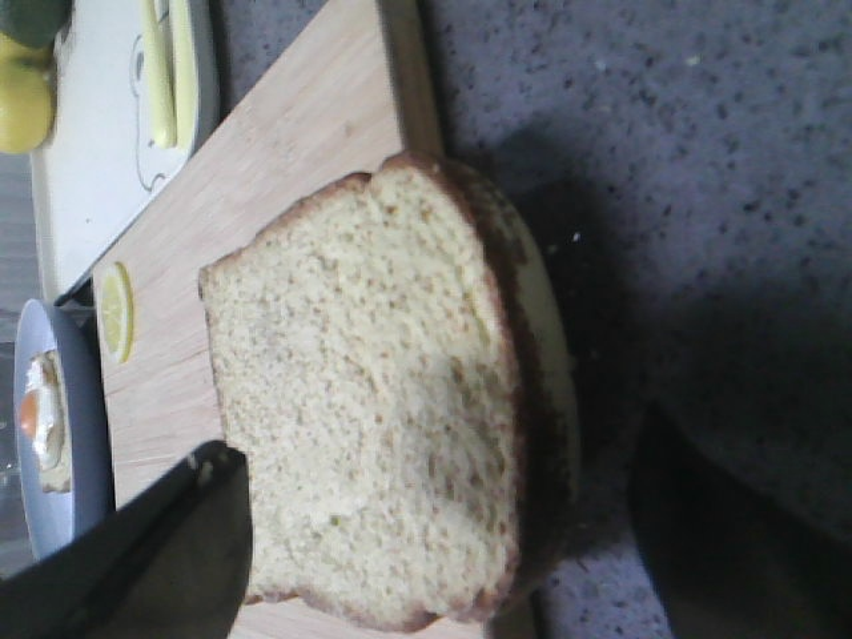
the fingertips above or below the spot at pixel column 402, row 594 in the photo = Above
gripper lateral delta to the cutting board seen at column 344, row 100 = 1.1 inches left
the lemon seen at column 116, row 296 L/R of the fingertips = Left
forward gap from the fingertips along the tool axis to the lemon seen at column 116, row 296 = 10.0 inches
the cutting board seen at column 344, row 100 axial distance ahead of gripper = 4.3 inches
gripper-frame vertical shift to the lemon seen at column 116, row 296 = 2.2 inches down
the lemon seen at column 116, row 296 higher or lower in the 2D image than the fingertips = Higher
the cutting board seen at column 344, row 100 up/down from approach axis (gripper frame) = 2.3 inches up
